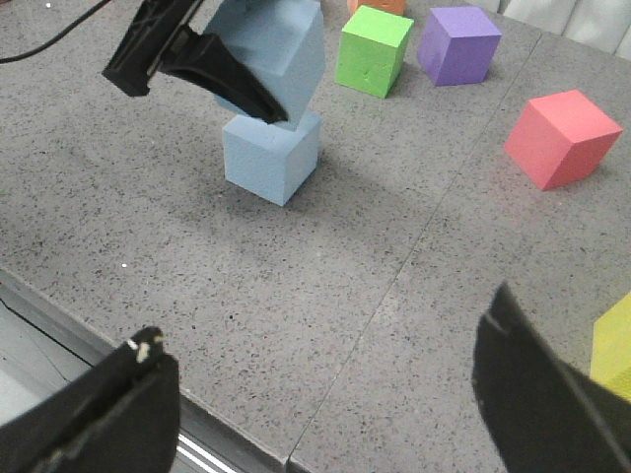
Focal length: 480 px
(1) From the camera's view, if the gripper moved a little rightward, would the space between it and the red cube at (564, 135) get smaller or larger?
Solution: smaller
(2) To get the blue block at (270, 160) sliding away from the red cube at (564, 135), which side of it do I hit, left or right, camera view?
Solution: right
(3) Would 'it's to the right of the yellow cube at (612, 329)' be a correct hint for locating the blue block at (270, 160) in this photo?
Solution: no
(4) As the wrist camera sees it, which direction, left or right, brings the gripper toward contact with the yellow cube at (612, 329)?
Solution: right
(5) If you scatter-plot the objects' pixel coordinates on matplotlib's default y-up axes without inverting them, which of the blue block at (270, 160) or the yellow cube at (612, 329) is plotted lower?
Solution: the blue block
